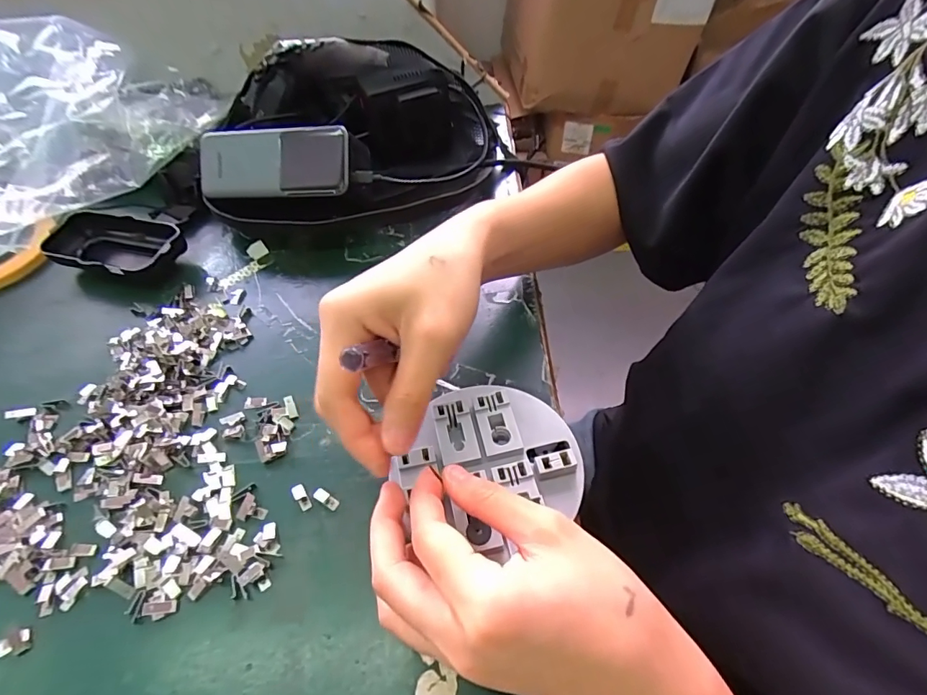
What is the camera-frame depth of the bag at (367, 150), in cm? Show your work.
Edges: (200, 145), (501, 145)
Real span parallel to the image plane ≈ 26.5 cm
Apparent span = 501 - 200 = 301 px
Focal length ≈ 460 px
Distance from the camera = focal length * real span / apparent span = 460 * 26.5 / 301 = 40.5 cm
